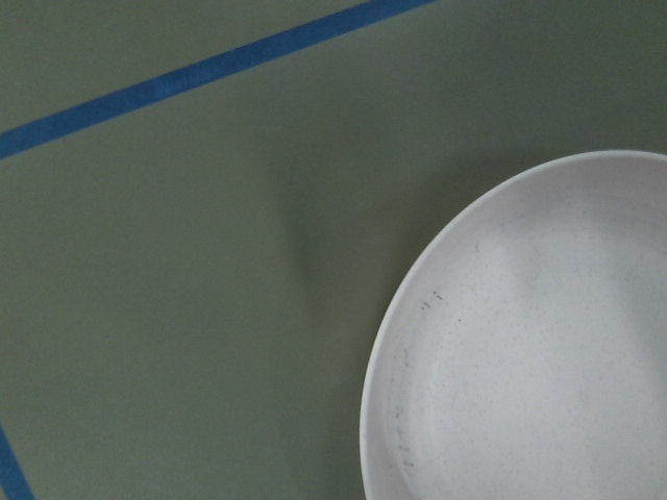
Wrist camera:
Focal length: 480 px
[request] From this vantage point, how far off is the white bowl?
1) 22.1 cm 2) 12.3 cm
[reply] 1) 22.1 cm
